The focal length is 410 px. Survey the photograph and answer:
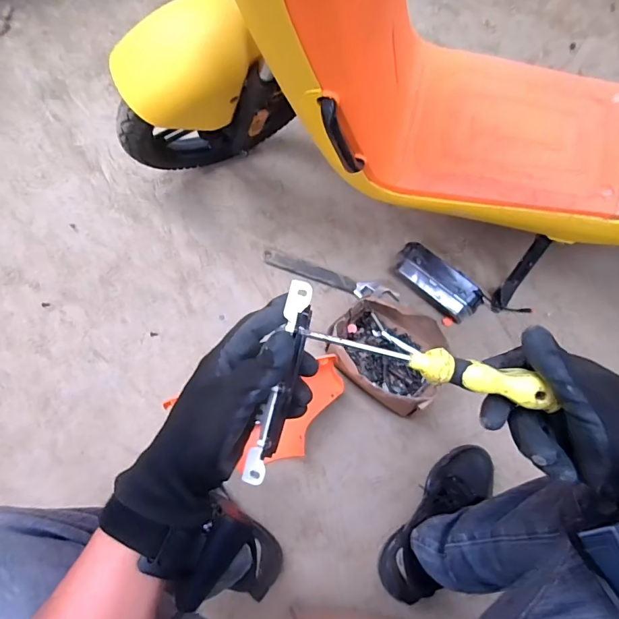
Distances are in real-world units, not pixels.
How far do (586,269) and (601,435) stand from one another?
2.451 feet

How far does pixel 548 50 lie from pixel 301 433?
1.21 meters

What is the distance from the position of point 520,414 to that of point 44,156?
106.3cm

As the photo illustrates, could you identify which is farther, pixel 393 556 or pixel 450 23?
pixel 450 23

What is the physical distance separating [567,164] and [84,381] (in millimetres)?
917

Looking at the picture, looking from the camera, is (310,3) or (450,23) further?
(450,23)

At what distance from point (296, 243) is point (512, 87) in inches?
18.78

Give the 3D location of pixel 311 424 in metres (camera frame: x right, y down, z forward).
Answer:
(0.003, 0.207, 0.737)

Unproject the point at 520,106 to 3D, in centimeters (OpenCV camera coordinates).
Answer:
(34.5, -33.1, 66.9)

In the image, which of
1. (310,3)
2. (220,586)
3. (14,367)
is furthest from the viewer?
(14,367)

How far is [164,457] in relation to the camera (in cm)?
27.6

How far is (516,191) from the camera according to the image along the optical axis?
0.65 meters

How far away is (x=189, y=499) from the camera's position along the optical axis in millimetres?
279

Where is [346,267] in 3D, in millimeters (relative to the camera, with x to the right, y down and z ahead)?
(79, -89, 863)

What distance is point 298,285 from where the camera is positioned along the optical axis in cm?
30.5

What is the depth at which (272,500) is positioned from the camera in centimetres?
71.0

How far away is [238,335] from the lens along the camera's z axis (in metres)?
0.32

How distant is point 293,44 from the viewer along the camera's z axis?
414 mm

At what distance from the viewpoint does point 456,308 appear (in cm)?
80.2

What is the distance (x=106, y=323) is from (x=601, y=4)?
1585 millimetres

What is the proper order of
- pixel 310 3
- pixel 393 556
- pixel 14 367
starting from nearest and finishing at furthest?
1. pixel 310 3
2. pixel 393 556
3. pixel 14 367

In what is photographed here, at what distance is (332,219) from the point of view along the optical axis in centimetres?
91.6

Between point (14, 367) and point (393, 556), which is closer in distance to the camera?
point (393, 556)
